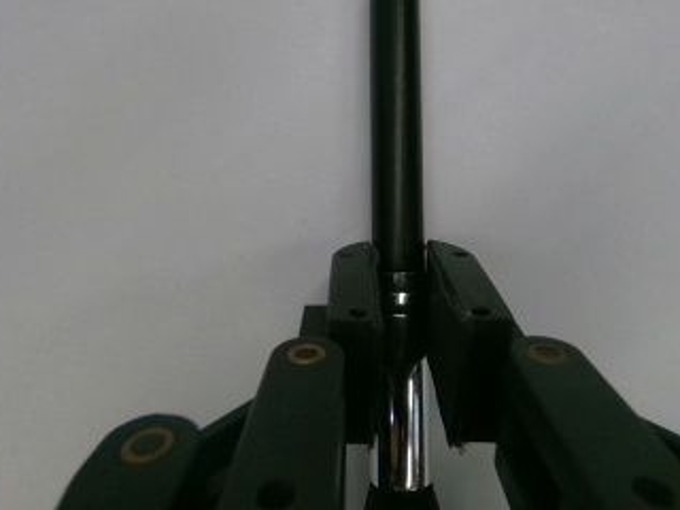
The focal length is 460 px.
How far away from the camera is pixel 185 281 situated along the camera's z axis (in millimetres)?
111

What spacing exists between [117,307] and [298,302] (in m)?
0.043

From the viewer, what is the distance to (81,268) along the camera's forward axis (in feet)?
0.365

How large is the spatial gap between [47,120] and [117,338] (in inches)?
2.20

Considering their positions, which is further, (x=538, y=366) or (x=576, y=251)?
(x=576, y=251)

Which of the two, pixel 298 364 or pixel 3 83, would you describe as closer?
pixel 298 364

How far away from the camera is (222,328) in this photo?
0.360 feet

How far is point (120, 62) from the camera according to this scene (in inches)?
4.48

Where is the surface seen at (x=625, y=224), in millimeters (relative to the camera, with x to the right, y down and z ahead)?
(69, -7, 109)

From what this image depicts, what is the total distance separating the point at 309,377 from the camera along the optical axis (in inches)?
2.52

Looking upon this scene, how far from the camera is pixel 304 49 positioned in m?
0.113

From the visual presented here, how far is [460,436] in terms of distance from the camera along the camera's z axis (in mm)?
76

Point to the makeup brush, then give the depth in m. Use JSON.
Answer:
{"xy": [396, 128], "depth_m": 0.089}

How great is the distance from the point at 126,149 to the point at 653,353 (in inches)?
5.34

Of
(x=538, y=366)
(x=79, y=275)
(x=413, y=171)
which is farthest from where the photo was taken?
(x=79, y=275)

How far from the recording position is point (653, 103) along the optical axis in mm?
110

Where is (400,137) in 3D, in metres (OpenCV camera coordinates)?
(0.012, -0.023, 0.089)
